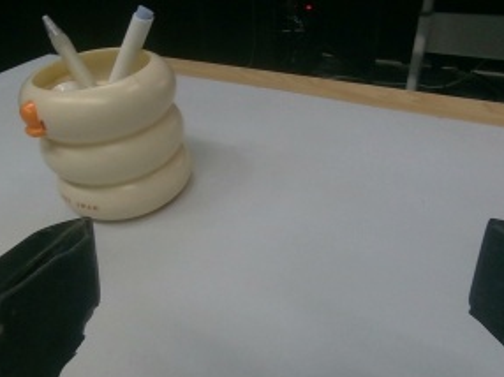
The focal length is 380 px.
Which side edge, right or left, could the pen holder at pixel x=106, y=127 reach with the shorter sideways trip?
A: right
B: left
B: left
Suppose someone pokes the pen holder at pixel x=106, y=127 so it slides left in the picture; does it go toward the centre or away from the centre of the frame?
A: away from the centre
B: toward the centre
A: away from the centre
